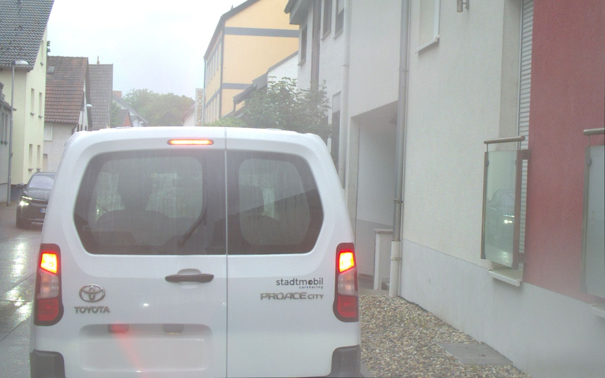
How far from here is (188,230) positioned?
216 inches

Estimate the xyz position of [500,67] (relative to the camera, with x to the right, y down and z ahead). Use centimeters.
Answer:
(180, -105, 973)

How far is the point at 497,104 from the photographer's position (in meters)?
9.80

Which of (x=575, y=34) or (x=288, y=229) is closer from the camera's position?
(x=288, y=229)

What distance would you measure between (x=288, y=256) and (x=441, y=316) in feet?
21.7

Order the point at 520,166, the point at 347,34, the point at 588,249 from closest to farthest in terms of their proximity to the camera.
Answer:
1. the point at 588,249
2. the point at 520,166
3. the point at 347,34

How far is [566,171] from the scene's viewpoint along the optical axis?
25.5 ft

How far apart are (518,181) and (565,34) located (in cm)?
160

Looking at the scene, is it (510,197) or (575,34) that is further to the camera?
(510,197)

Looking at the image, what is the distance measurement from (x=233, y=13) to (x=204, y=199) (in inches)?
1939

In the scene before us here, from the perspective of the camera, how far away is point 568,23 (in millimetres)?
7785

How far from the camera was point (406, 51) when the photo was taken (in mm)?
14715

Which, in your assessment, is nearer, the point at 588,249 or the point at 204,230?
the point at 204,230

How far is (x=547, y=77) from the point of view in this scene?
831cm

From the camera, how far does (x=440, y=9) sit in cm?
1322

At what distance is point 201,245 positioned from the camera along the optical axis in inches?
216

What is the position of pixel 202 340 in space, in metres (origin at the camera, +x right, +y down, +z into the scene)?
(-0.50, 0.78, 5.45)

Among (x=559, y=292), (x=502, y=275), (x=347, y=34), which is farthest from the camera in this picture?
(x=347, y=34)

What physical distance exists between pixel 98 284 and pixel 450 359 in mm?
4509

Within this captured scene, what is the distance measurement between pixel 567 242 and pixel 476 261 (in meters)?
2.70

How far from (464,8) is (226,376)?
675 centimetres

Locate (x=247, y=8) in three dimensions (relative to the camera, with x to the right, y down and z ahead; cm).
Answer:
(-266, -878, 5410)

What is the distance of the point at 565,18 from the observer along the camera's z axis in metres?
7.96
